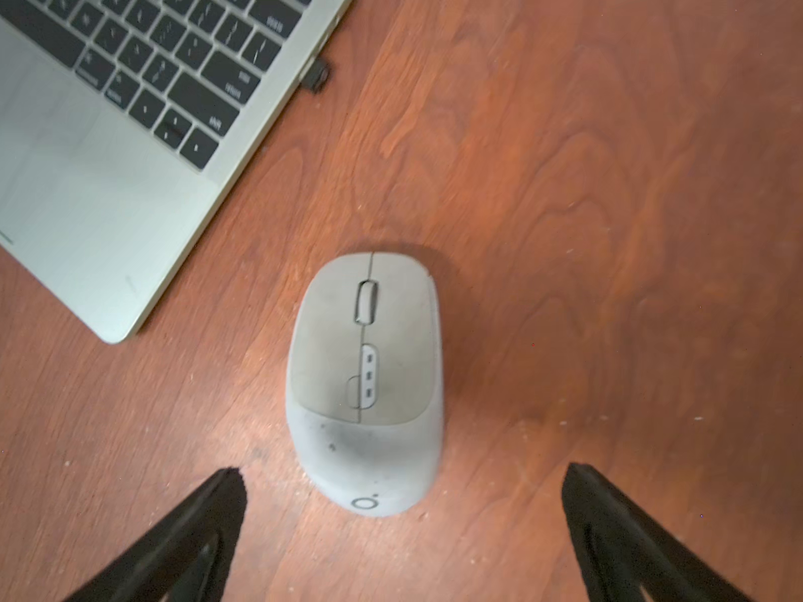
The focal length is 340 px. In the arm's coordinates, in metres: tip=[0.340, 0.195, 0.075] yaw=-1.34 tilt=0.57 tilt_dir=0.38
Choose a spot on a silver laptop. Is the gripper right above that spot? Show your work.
Silver laptop: at (112, 105)
Where the gripper would land: (417, 452)
Offset right in the picture ≈ -0.166 m
Offset up in the picture ≈ 0.152 m
Picture right, in the arm's axes = (cos(yaw), sin(yaw)) = (cos(-1.34), sin(-1.34)) = (0.229, -0.973)
Picture up, in the arm's axes = (-sin(yaw), cos(yaw)) = (0.973, 0.229)
Move = offset right * picture right + offset up * picture up = -0.166 * (0.229, -0.973) + 0.152 * (0.973, 0.229) = (0.110, 0.196) m
Goal = tip + move = (0.340, 0.195) + (0.110, 0.196) = (0.450, 0.391) m
Length of the move = sqrt(0.110^2 + 0.196^2) = 0.225 m
Lined up (within 0.02 m)? 0.225 >= 0.02, so no
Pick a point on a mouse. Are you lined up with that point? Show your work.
Mouse: at (363, 381)
Where the gripper would land: (417, 452)
Offset right in the picture ≈ -0.020 m
Offset up in the picture ≈ 0.024 m
Picture right, in the arm's axes = (cos(yaw), sin(yaw)) = (cos(-1.34), sin(-1.34)) = (0.229, -0.973)
Picture up, in the arm's axes = (-sin(yaw), cos(yaw)) = (0.973, 0.229)
Move = offset right * picture right + offset up * picture up = -0.020 * (0.229, -0.973) + 0.024 * (0.973, 0.229) = (0.019, 0.025) m
Goal = tip + move = (0.340, 0.195) + (0.019, 0.025) = (0.359, 0.220) m
Length of the move = sqrt(0.019^2 + 0.025^2) = 0.031 m
Lined up (within 0.02 m)? 0.031 >= 0.02, so no
